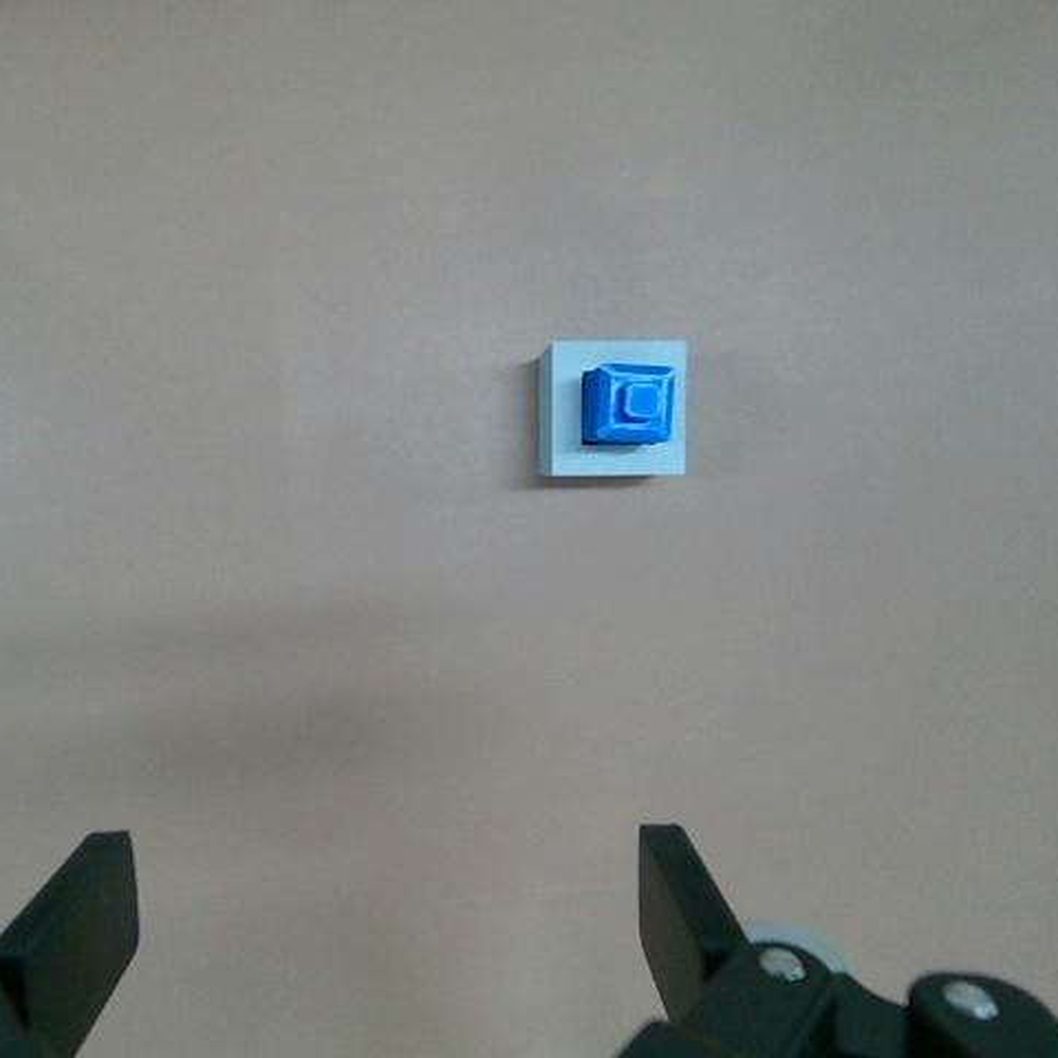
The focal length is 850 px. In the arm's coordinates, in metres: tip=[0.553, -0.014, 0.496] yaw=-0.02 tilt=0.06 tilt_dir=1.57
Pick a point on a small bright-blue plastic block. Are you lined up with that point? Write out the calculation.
Small bright-blue plastic block: at (627, 397)
Going straight down, the gripper lands at: (440, 554)
Gap right in the picture ≈ 0.121 m
Gap up in the picture ≈ 0.108 m
Picture right, in the arm's axes = (cos(yaw), sin(yaw)) = (cos(-0.02), sin(-0.02)) = (1.000, -0.020)
Picture up, in the arm's axes = (-sin(yaw), cos(yaw)) = (0.020, 1.000)
Move = gap right × picture right + gap up × picture up = 0.121 × (1.000, -0.020) + 0.108 × (0.020, 1.000) = (0.123, 0.106) m
New position = tip + move = (0.553, -0.014) + (0.123, 0.106) = (0.676, 0.092) m
Length of the move = √(0.123² + 0.106²) = 0.162 m
Lined up (within 0.02 m)? 0.162 ≥ 0.02, so no
